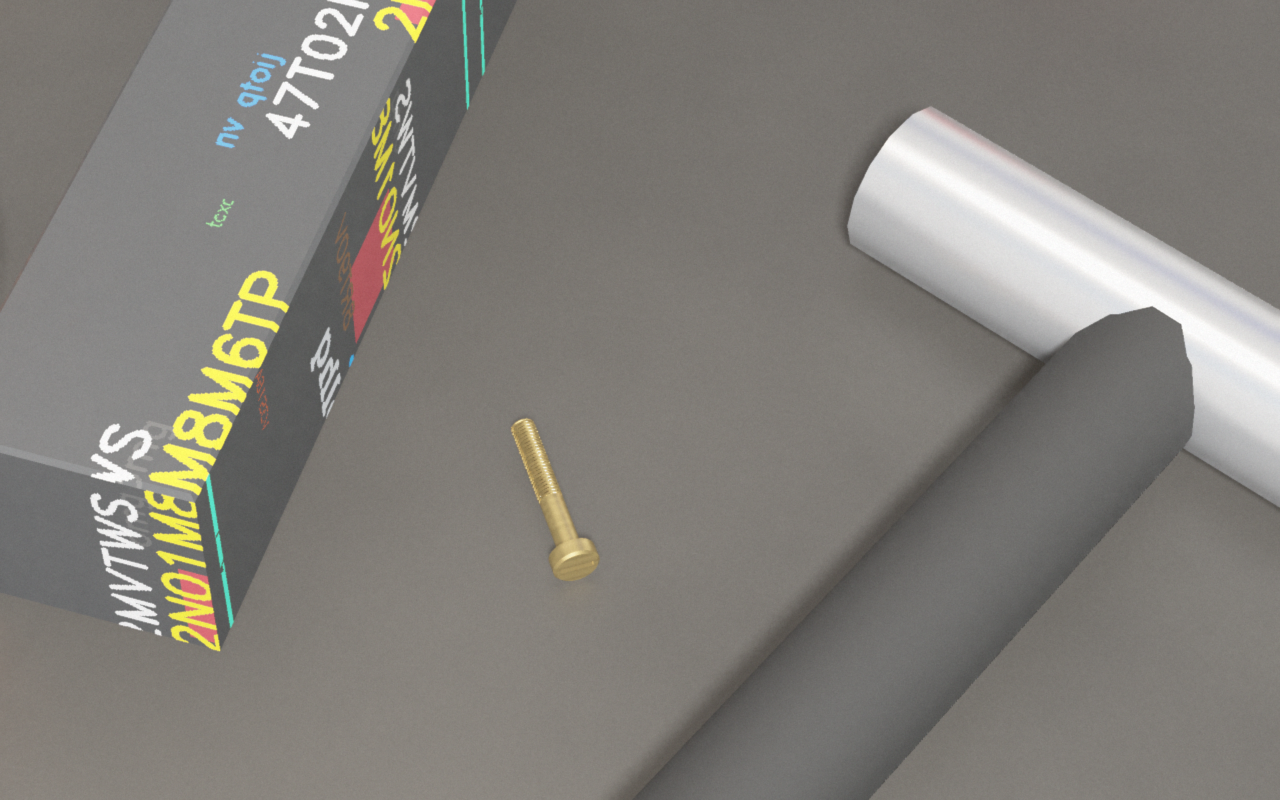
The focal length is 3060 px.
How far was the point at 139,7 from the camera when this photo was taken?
55.1 cm

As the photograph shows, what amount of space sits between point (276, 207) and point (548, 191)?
70 mm

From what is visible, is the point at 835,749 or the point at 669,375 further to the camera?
the point at 669,375

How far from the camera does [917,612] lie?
1.456 ft

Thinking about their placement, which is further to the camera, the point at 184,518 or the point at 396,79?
the point at 396,79

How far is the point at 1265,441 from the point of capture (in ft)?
1.545

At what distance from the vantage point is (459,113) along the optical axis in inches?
20.93

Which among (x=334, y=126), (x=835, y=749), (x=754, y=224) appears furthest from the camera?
(x=754, y=224)

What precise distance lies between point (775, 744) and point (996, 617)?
0.140ft

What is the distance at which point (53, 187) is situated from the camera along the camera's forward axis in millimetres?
525

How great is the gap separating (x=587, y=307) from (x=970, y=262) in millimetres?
65

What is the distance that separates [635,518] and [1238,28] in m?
0.154

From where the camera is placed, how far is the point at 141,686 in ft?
1.522

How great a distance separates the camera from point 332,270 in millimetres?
477

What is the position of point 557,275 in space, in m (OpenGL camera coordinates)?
(-0.014, 0.021, -0.515)

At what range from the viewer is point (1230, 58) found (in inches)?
21.56

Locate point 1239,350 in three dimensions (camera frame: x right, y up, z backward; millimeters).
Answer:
(93, 8, -474)

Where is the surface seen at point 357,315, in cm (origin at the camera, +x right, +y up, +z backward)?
(-4.6, 1.4, -49.8)

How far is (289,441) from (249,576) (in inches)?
0.86

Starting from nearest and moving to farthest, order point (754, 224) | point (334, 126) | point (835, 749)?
point (835, 749)
point (334, 126)
point (754, 224)

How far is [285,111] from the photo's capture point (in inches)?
18.96

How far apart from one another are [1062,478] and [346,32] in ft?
0.444

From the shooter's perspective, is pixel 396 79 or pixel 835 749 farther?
pixel 396 79
